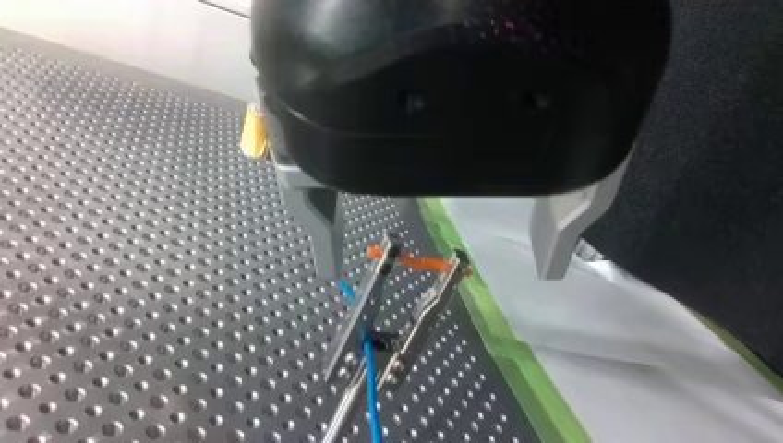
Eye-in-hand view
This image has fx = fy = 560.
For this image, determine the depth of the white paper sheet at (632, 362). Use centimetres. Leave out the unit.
56.4

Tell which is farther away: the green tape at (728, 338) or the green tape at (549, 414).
green tape at (728, 338)

